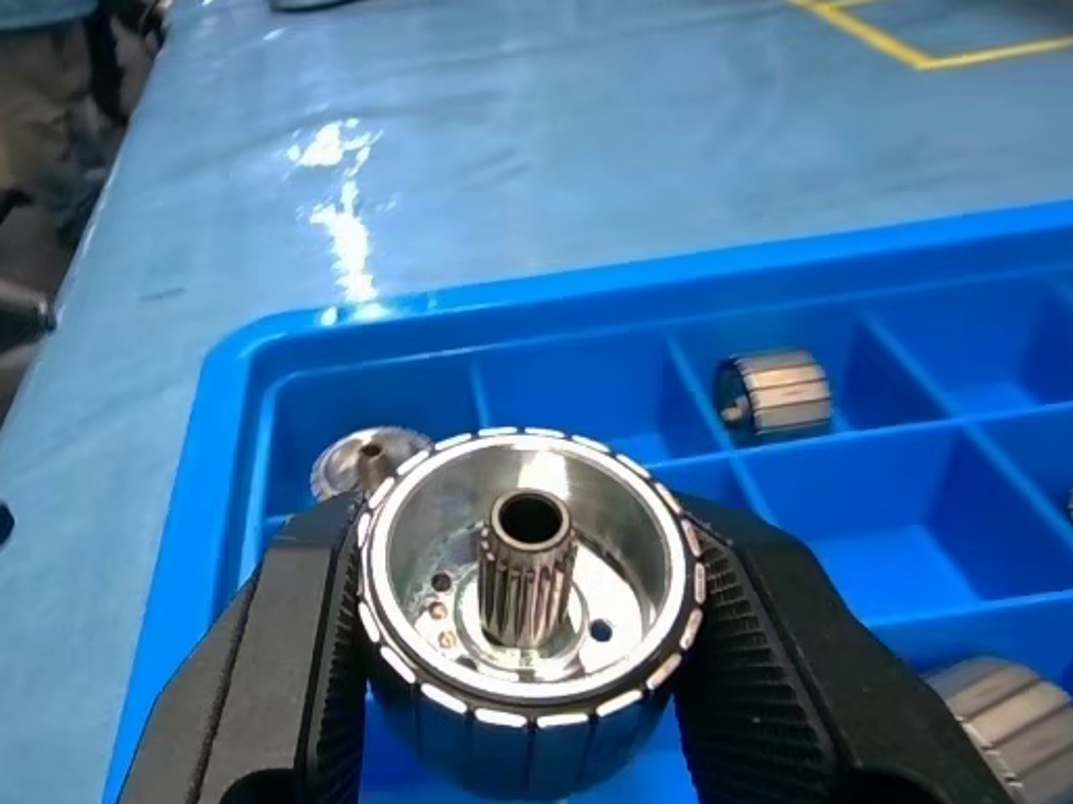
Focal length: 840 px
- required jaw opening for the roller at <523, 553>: 3.2 cm.
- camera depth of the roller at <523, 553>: 7.6 cm.
